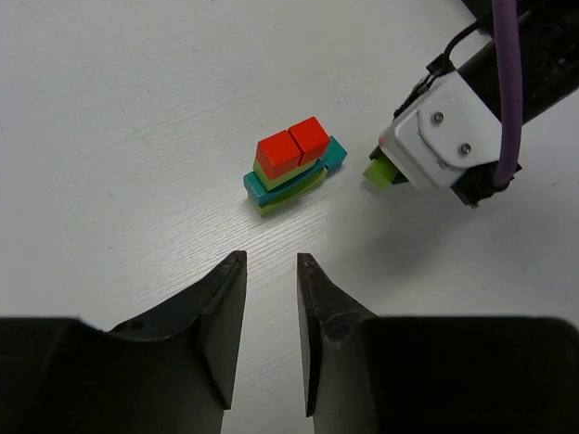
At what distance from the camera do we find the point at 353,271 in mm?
351

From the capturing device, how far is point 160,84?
1.263ft

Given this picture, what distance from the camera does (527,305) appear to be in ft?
1.180

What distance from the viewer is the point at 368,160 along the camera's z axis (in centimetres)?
38.5

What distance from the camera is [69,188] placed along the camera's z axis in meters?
0.344

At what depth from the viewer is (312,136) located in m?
0.283

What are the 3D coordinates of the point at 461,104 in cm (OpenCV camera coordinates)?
(8.1, -5.3, 17.1)

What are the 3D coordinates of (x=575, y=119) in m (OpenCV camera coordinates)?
(0.334, -0.114, 0.427)

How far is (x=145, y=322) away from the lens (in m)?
0.075

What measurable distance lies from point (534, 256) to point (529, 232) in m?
0.026

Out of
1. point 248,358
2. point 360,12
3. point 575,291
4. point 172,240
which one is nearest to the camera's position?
point 248,358

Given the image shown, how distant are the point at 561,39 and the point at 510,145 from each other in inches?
3.56

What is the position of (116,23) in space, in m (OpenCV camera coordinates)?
(-0.193, -0.216, 0.400)

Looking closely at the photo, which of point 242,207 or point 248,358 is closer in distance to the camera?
point 248,358

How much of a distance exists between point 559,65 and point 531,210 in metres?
0.230

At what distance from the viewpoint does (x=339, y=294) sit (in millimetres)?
97

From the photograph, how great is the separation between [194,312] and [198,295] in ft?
0.038

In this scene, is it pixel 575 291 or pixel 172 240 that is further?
pixel 575 291

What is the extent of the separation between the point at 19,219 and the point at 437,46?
487 mm

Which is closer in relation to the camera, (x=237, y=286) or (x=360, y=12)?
(x=237, y=286)

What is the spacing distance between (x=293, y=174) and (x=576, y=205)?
0.320 meters

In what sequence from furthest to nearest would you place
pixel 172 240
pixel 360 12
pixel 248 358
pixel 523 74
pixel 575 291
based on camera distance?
pixel 360 12
pixel 575 291
pixel 172 240
pixel 248 358
pixel 523 74

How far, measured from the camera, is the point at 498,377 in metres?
0.030
